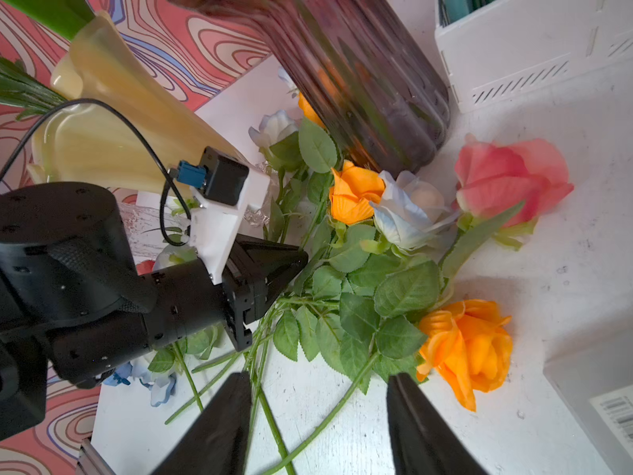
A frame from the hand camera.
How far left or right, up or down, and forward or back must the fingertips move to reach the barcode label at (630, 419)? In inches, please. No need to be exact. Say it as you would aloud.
six inches right, then two inches down, then one inch forward
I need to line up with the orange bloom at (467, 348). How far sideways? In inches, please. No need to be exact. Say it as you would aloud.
four inches right
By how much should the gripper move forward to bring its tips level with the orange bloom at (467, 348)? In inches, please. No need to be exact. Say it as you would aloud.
two inches
